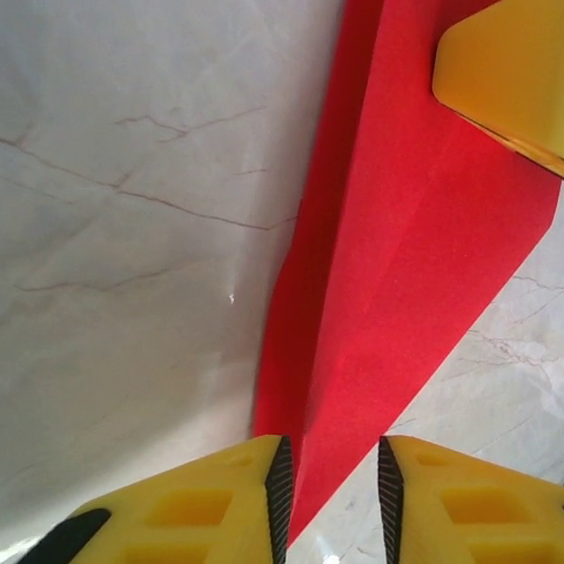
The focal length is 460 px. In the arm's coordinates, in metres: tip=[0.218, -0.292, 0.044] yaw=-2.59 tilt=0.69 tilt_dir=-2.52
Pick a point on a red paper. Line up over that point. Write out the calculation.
Red paper: at (422, 214)
Going straight down, the gripper lands at: (273, 404)
Error right in the image ~ 0.048 m
Error up in the image ~ 0.038 m
Image right, in the arm's axes = (cos(yaw), sin(yaw)) = (cos(-2.59), sin(-2.59)) = (-0.852, -0.524)
Image up, in the arm's axes = (-sin(yaw), cos(yaw)) = (0.524, -0.852)
Move = error right * image right + error up * image up = 0.048 * (-0.852, -0.524) + 0.038 * (0.524, -0.852) = (-0.021, -0.058) m
New position = tip + move = (0.218, -0.292) + (-0.021, -0.058) = (0.197, -0.350) m
Distance to move = sqrt((-0.021)**2 + (-0.058)**2) = 0.062 m
Lined up to begin with (within 0.02 m)? 0.062 >= 0.02, so no
